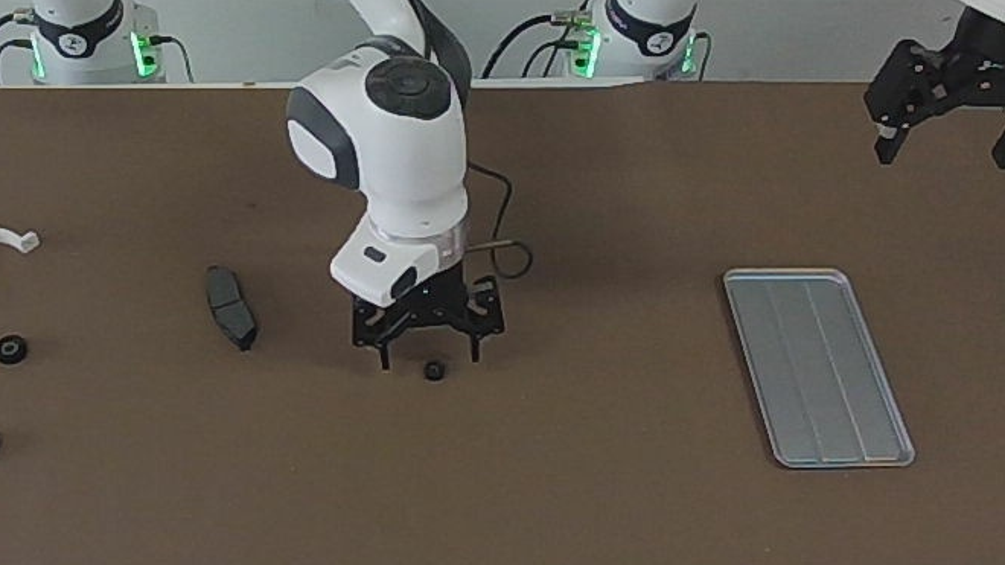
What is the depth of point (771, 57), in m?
2.082
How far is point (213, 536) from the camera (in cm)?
88.3
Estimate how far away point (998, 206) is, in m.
1.144
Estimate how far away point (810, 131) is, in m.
1.204
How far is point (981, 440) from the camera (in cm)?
96.3
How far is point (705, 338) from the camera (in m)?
1.021
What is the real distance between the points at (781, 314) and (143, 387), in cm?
70.1
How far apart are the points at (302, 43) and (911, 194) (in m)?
1.243
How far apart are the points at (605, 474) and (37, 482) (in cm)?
55.9
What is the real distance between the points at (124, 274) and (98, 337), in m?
0.083
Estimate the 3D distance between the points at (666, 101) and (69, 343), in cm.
80.3
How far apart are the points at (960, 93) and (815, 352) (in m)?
0.405
